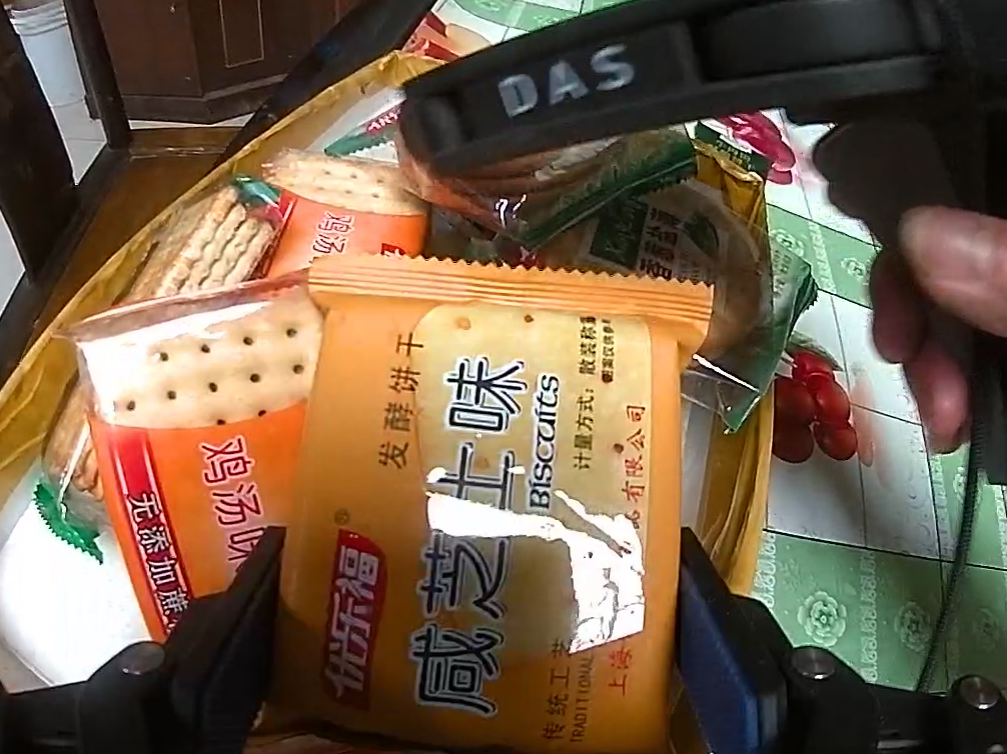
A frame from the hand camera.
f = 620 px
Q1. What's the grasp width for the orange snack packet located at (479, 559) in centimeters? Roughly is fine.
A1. 6

